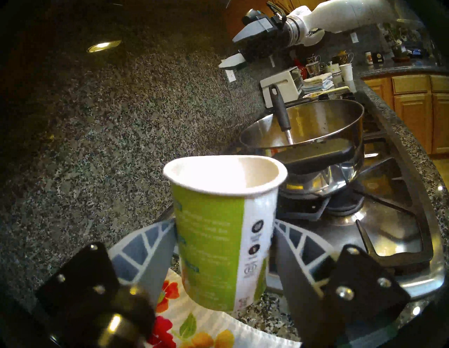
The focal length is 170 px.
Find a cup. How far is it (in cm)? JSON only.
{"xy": [218, 231], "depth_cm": 8.1}
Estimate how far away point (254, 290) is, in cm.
9.9
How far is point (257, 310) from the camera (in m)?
0.182
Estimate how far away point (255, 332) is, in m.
0.159
